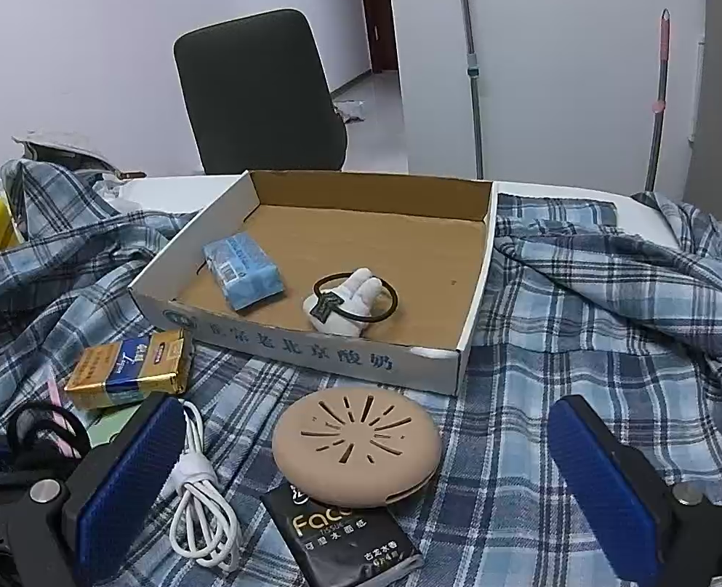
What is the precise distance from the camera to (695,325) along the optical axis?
213 millimetres

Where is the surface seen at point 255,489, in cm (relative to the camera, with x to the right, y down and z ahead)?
(-5.6, 10.5, 21.8)

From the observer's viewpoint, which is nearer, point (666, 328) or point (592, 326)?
point (666, 328)

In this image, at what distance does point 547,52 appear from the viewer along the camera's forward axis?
1.082 m

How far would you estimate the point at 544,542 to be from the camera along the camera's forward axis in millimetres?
172

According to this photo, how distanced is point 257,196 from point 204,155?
34.21 inches

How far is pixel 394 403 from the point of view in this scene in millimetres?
231

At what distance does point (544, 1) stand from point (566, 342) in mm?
1179

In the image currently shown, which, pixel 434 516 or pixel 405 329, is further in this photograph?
pixel 405 329

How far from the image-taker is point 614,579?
0.148 m

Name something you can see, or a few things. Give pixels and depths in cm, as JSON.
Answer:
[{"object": "cardboard box", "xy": [291, 347], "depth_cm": 26.5}, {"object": "tan disc", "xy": [356, 446], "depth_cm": 20.1}]

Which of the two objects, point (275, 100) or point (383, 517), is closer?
point (383, 517)

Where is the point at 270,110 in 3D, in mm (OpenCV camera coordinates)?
(-235, -467, 1067)

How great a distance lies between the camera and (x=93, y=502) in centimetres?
6.7

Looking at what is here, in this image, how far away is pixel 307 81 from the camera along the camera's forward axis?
41.75 inches

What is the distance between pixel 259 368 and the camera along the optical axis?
28.3 cm

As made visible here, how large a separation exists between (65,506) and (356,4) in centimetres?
431.6

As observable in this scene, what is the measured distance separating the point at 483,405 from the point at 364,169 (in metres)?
2.252
